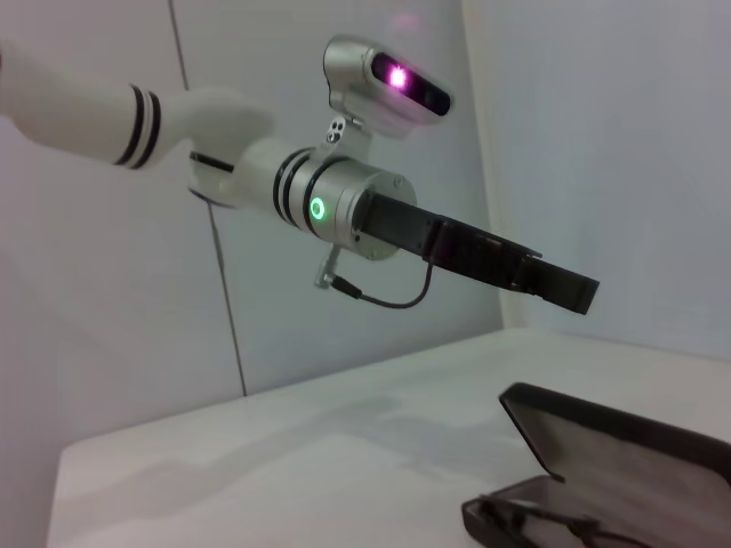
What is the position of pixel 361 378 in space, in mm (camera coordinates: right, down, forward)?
(-14, 123, 829)

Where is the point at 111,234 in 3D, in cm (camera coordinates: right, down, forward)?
(-28.0, -4.4, 74.5)

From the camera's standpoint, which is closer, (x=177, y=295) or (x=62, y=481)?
(x=62, y=481)

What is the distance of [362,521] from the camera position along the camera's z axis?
461 millimetres

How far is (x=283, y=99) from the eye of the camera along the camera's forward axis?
81.0 centimetres

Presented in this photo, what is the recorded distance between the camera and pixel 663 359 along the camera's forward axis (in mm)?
706

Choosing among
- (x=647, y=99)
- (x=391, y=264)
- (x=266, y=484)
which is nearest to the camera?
(x=266, y=484)

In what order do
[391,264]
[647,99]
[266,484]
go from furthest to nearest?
[391,264] → [647,99] → [266,484]

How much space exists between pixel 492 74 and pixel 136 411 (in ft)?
1.957

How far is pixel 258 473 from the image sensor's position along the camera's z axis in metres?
0.572

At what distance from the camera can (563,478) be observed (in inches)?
16.22

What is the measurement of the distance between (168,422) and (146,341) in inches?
3.65

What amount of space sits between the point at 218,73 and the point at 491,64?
0.347 metres

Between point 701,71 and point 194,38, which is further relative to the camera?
point 194,38

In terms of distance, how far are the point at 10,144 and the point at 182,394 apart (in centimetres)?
31.8

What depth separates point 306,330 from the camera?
856mm

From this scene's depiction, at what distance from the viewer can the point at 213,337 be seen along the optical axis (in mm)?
804

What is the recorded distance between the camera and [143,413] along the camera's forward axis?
77.6 cm

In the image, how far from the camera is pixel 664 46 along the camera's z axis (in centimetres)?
64.3

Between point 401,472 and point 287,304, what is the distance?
13.89 inches

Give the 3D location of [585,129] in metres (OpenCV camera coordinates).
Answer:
(0.233, -0.161, 0.765)

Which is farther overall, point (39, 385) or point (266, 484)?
point (39, 385)

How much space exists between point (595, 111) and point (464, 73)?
230 millimetres
